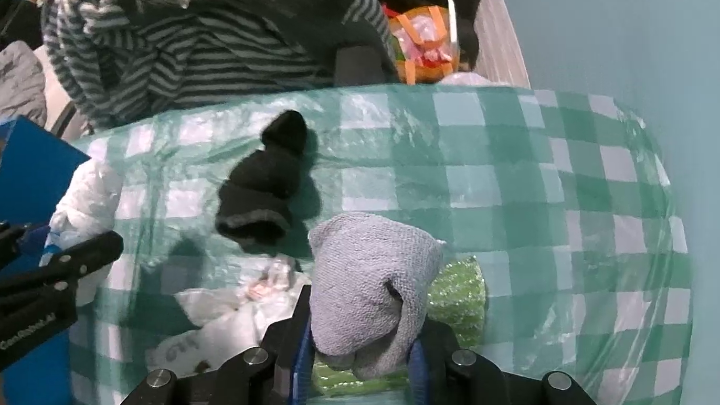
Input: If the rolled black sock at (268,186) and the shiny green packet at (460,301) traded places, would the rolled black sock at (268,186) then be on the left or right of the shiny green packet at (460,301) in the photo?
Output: right
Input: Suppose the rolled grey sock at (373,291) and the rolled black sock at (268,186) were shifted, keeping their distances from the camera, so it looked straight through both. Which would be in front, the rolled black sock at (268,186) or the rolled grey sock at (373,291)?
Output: the rolled grey sock
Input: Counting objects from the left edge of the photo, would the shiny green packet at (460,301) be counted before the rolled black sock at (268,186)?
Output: no
